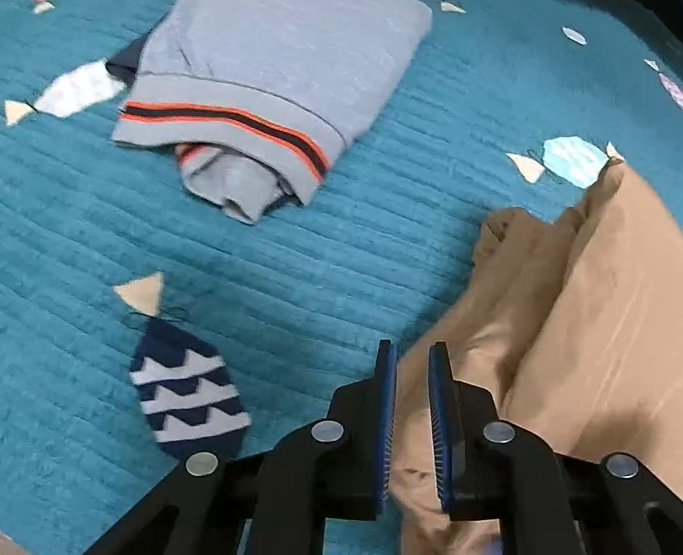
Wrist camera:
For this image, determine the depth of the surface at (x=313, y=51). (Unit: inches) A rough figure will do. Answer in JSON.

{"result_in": 11}

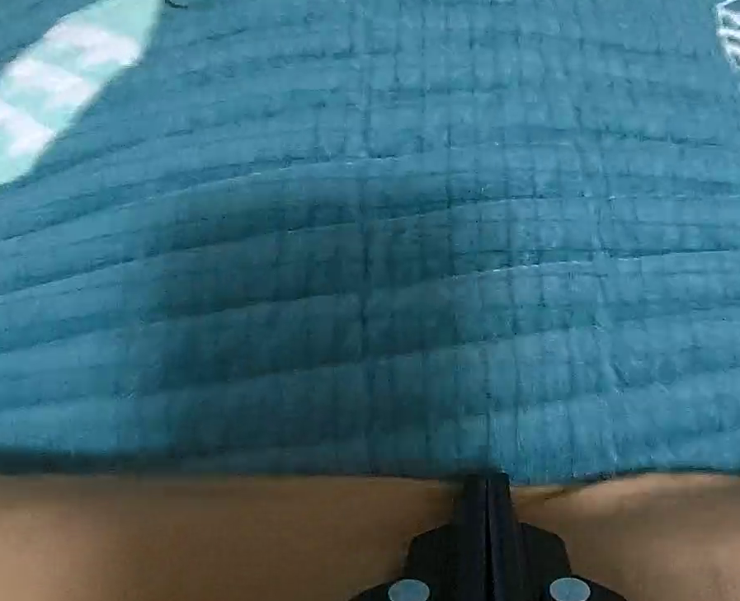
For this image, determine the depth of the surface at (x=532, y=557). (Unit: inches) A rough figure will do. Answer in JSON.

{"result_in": 3}

